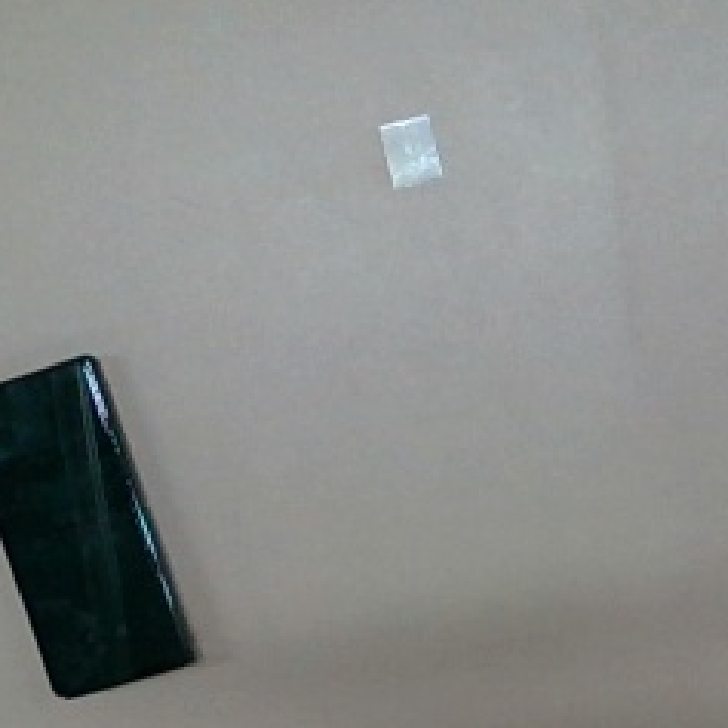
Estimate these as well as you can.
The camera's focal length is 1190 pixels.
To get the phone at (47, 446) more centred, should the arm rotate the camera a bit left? Yes
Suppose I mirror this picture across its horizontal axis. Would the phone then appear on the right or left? Left
